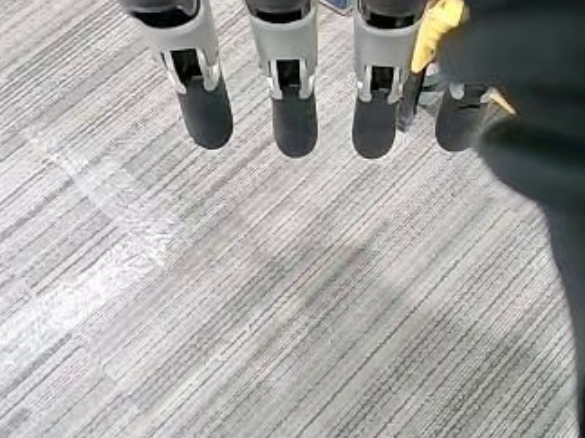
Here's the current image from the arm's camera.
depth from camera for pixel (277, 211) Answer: 0.622 meters.
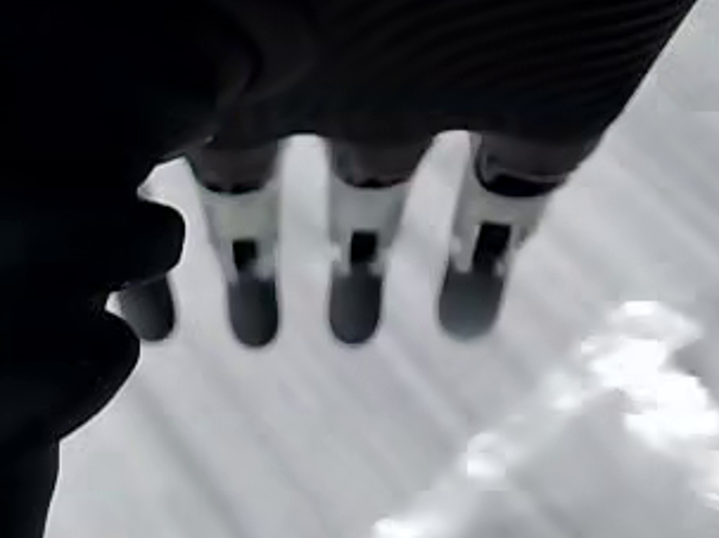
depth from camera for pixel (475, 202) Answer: 0.163 meters.
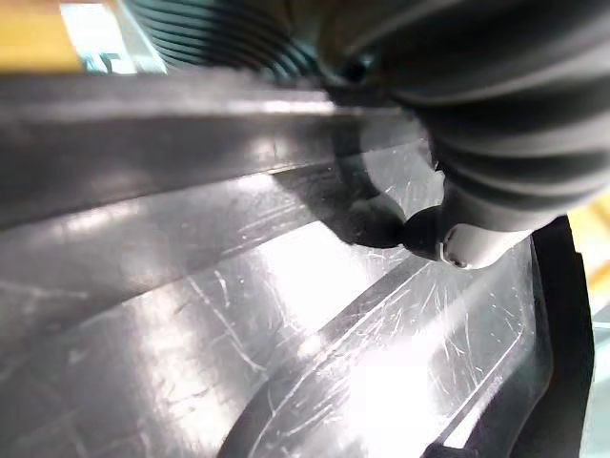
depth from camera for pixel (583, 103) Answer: 0.046 meters.
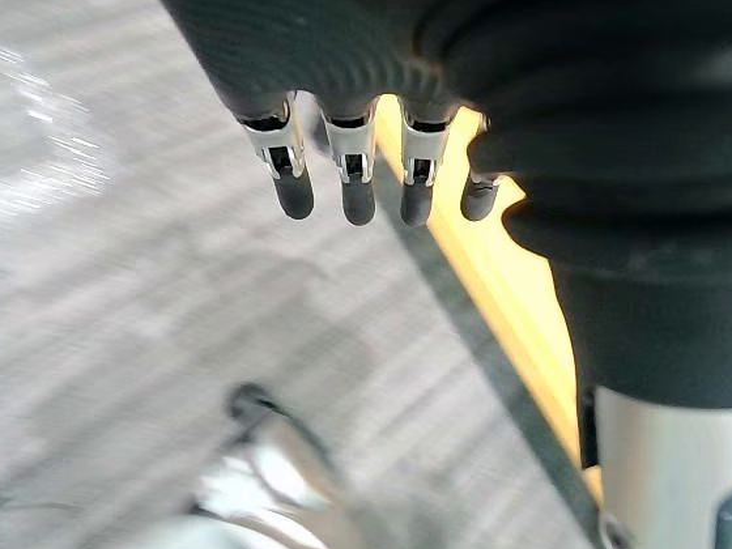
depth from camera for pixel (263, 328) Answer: 0.552 meters.
